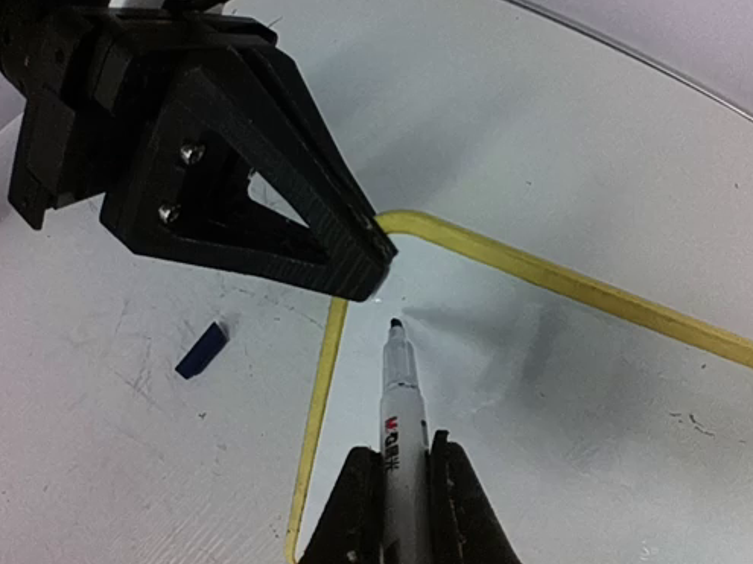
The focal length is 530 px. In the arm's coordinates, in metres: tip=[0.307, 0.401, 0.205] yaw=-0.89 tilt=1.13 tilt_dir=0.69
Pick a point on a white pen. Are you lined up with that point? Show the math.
White pen: at (402, 405)
Where the gripper would land if lowered straight down: (414, 530)
Error right in the picture ≈ -0.002 m
Error up in the picture ≈ 0.015 m
Picture right, in the arm's axes = (cos(yaw), sin(yaw)) = (cos(-0.89), sin(-0.89)) = (0.629, -0.777)
Picture up, in the arm's axes = (-sin(yaw), cos(yaw)) = (0.777, 0.629)
Move = error right * picture right + error up * picture up = -0.002 * (0.629, -0.777) + 0.015 * (0.777, 0.629) = (0.010, 0.011) m
Target = tip + move = (0.307, 0.401) + (0.010, 0.011) = (0.317, 0.412) m
Length of the move = sqrt(0.010^2 + 0.011^2) = 0.015 m
Lined up (within 0.02 m)? 0.015 < 0.02, so yes
